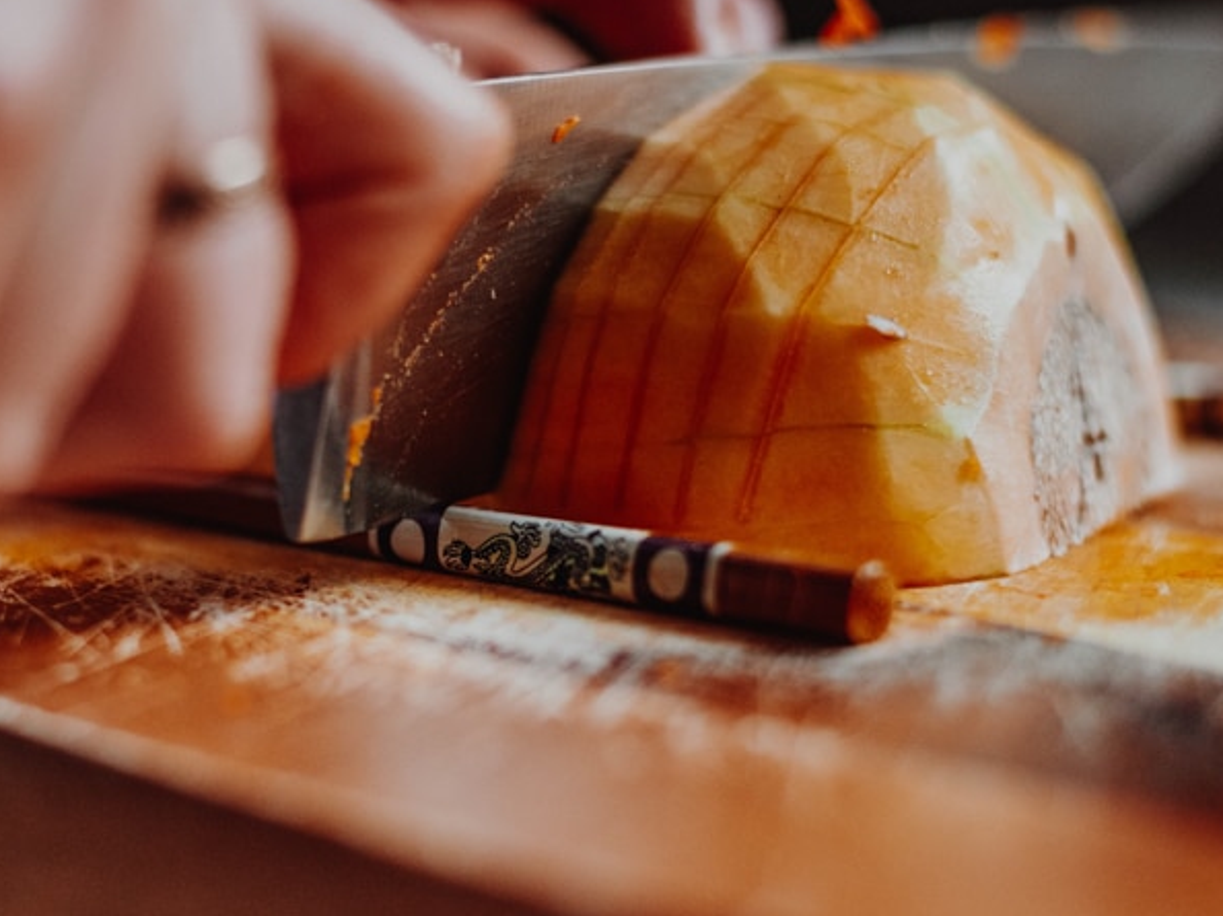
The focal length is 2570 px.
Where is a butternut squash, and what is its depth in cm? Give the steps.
Pixel: (851, 334)
Endpoints: (544, 334), (1158, 338)
Size in pixels = √((1158 - 544)² + (338 - 334)²) = 614 px
True size ≈ 9.0 cm
Distance from the camera = focal length · true size / size in pixels = 2570 · 9.0 / 614 = 37.7 cm
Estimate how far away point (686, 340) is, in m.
0.373
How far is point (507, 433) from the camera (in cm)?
39.3
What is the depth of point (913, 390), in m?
0.364
